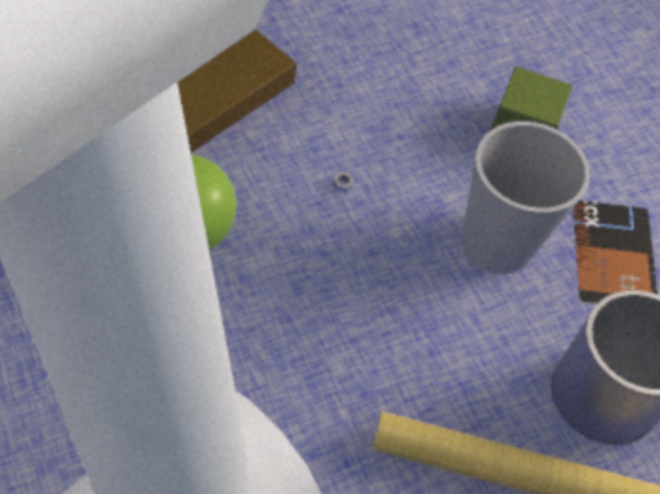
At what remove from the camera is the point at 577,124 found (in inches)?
34.42

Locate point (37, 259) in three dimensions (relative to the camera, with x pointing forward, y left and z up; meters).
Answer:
(0.336, 0.091, -0.004)

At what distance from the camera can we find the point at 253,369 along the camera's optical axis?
726mm

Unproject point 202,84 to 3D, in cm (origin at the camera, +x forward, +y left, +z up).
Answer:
(82.1, 9.6, 12.2)

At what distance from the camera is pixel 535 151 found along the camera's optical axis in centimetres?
76.1

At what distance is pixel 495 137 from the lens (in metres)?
0.744

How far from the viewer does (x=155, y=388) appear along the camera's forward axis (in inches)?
15.39

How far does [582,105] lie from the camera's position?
34.86 inches

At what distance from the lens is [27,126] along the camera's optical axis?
0.265 m

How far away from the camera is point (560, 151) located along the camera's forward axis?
2.462ft

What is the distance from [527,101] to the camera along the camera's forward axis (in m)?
0.822
